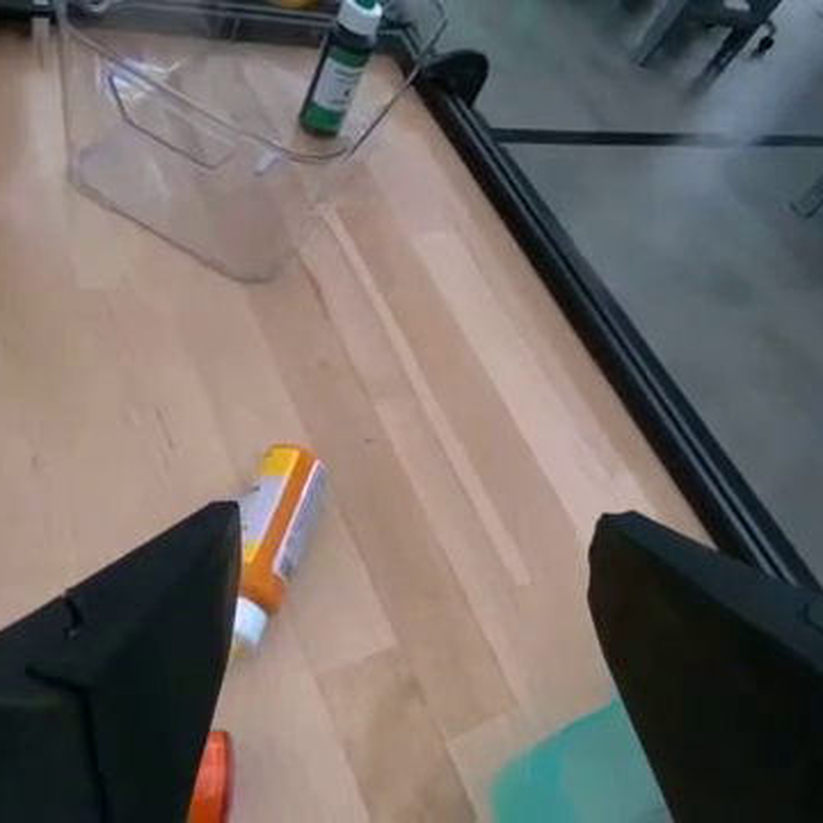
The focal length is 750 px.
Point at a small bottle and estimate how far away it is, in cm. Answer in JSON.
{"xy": [280, 501], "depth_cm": 34.3}
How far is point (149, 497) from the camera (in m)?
0.360
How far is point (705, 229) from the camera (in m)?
2.476
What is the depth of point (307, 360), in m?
0.443
